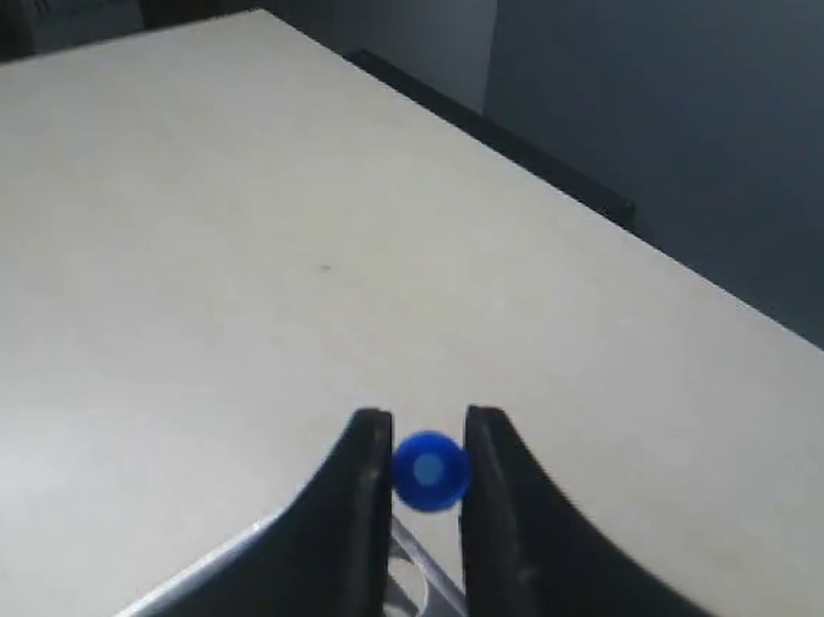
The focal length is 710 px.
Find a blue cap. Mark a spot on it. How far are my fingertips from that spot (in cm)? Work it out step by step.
Where the fingertips would meet: at (429, 458), depth ~ 12.0 cm
Blue cap: at (431, 470), depth ~ 11.2 cm
Ahead = object depth - fingertip depth = 11.2 - 12.0 = -0.8 cm
Right of the fingertips ~ 0.0 cm
Down from the fingertips ~ 0.0 cm
Straight-line distance = sqrt(ahead**2 + right**2 + down**2) = sqrt((-0.8)**2 + 0.0**2 + 0.0**2) = 0.8 cm
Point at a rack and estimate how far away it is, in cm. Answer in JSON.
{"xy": [405, 600], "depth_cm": 21.9}
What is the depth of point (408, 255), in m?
0.48
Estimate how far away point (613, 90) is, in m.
0.85
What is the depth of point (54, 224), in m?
0.48
